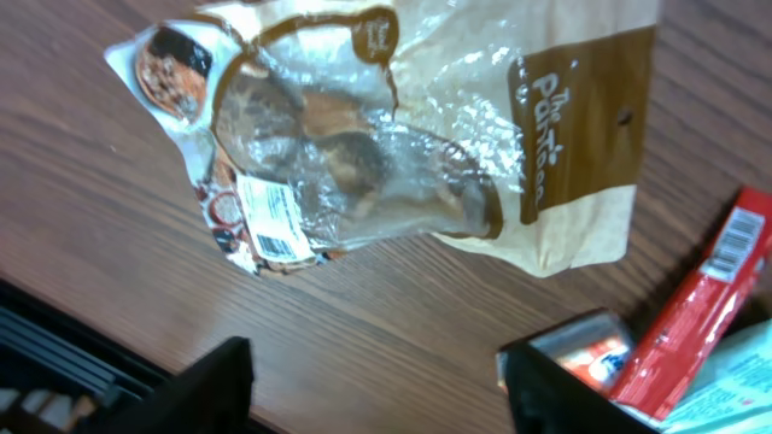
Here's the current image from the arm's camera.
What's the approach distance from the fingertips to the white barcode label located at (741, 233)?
I'd say 8.6 centimeters.

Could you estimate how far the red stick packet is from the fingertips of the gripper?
Estimated at 17.9 centimeters.

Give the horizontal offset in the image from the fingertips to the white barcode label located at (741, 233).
16.2 centimeters right.

